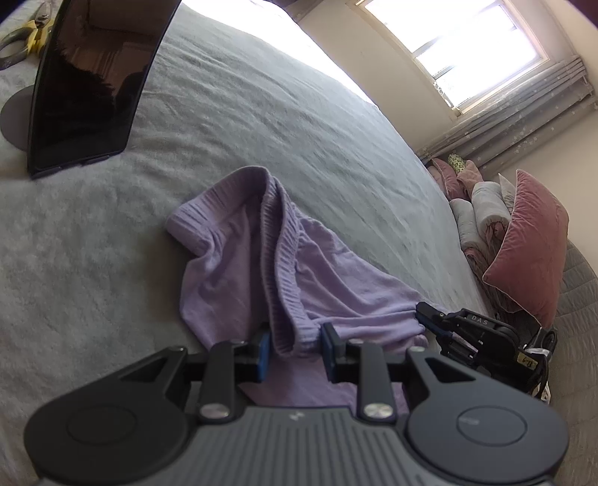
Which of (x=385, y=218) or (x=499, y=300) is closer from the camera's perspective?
(x=385, y=218)

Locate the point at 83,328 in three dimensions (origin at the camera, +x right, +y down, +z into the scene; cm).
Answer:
(-9.1, 2.8, 9.2)

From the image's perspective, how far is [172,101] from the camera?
0.648ft

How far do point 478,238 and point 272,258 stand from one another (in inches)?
46.84

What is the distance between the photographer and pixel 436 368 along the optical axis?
81mm

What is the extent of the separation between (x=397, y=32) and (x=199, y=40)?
2.491 m

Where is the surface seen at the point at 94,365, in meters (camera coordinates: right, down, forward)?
(-0.084, 0.042, 0.088)

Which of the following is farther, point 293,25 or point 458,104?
point 458,104

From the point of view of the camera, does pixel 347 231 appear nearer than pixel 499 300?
Yes

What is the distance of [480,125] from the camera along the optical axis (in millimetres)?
1813

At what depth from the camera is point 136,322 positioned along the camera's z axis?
0.370 ft

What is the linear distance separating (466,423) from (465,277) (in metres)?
0.910

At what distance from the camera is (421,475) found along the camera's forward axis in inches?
1.52

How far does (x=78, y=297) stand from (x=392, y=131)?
4.456 feet

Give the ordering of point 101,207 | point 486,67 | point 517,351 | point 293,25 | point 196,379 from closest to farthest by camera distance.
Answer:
point 196,379, point 101,207, point 517,351, point 293,25, point 486,67

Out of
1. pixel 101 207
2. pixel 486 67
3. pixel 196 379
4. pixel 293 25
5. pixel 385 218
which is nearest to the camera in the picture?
pixel 196 379

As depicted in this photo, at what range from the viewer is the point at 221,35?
352mm

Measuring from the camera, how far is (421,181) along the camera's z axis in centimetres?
99.7

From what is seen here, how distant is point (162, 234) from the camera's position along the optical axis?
5.67 inches

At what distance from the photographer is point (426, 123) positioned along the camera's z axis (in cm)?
209.4

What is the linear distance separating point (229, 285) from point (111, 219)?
0.075m

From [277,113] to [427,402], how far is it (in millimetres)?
365

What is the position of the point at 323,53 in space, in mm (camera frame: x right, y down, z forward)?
(129, -1034, 1089)
